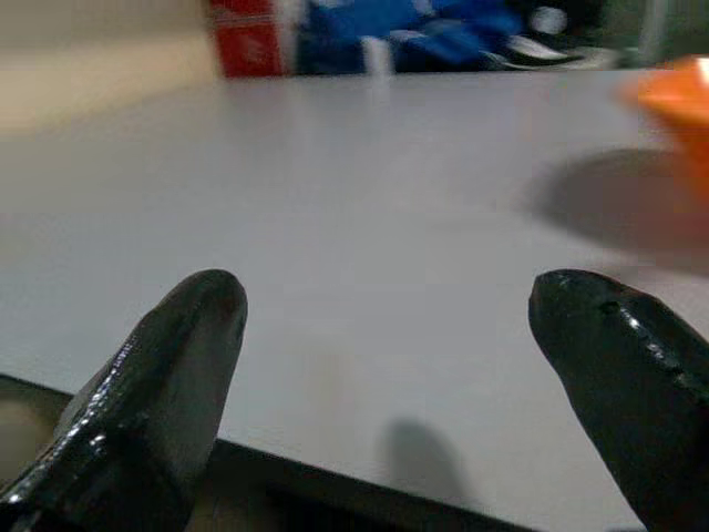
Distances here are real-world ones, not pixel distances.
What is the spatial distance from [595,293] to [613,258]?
15.8 centimetres

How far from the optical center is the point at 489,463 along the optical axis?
0.132 metres

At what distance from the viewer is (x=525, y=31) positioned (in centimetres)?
95.6

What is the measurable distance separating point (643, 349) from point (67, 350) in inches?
8.41

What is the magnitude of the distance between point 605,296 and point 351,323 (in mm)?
124

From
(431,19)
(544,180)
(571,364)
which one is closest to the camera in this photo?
(571,364)

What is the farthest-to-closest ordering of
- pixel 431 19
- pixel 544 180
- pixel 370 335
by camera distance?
pixel 431 19
pixel 544 180
pixel 370 335

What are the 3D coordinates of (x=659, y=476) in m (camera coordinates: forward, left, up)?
(0.066, -0.045, -0.031)

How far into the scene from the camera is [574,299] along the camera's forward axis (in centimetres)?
8.4

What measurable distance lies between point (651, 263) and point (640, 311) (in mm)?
166

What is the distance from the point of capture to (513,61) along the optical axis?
31.26 inches

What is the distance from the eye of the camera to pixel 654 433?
0.066 meters

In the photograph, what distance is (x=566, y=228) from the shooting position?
244 millimetres

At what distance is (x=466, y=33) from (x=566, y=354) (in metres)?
0.831

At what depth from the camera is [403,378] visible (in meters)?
0.163

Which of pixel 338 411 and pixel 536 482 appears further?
pixel 338 411

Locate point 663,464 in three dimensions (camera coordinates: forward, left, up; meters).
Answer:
(0.065, -0.044, -0.029)

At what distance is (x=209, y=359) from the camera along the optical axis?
0.078m

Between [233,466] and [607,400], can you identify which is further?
[233,466]

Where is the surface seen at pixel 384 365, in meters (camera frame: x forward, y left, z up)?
(0.169, -0.011, -0.039)

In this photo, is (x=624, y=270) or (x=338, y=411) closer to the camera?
(x=338, y=411)

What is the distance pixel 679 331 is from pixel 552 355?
3.0 cm

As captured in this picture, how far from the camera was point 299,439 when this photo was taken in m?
0.146
